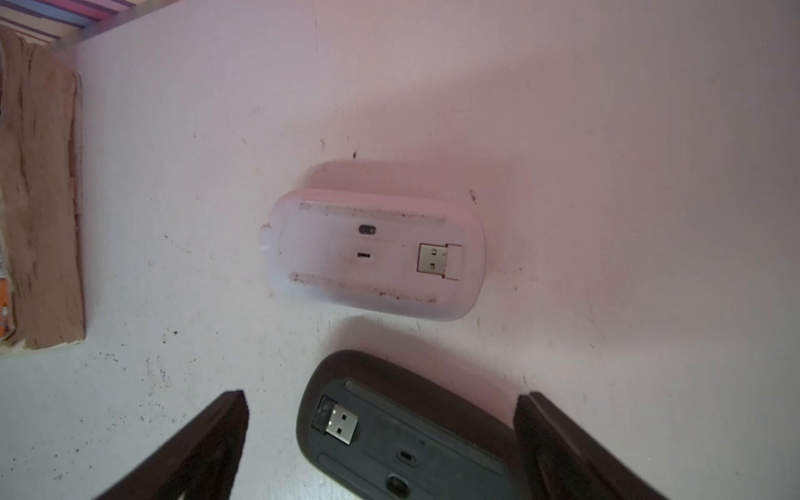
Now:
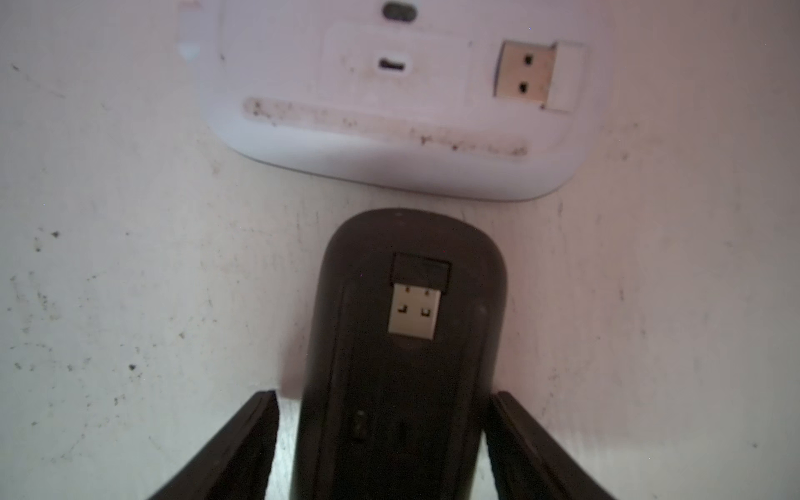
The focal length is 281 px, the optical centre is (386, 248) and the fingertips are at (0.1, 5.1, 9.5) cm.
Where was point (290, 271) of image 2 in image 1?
[311, 358]
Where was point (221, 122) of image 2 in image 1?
[276, 281]
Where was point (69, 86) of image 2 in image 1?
[193, 246]
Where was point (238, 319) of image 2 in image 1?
[279, 390]
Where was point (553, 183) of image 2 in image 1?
[459, 314]
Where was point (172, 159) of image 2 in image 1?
[246, 289]
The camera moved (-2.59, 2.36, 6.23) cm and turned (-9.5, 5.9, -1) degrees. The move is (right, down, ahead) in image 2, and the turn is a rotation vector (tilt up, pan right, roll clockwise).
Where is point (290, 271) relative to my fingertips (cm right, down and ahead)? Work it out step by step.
In image 1: (311, 358)
Lens distortion: small, but non-square pixels can throw off triangulation
Estimated depth ≈ 9.9 cm
Right of the camera = (x - centre x) × depth / focal length = (290 - 386) × 9.9 / 281 = -3.4 cm
Down from the camera = (y - centre y) × depth / focal length = (271 - 248) × 9.9 / 281 = 0.8 cm
Offset = (right, down, depth) - fingertips = (-3.4, 0.8, 9.9) - (0.1, 5.1, 9.5) = (-3.5, -4.3, 0.4) cm
Between the fingers? no
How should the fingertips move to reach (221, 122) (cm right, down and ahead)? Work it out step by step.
In image 1: (276, 281)
Lens distortion: small, but non-square pixels can throw off triangulation
Estimated depth ≈ 7.8 cm
Right of the camera ≈ -4.6 cm
Down from the camera ≈ -3.3 cm
Offset = (right, down, depth) - fingertips = (-4.6, -3.3, 7.8) - (0.1, 5.1, 9.5) = (-4.7, -8.4, -1.7) cm
Between the fingers? no
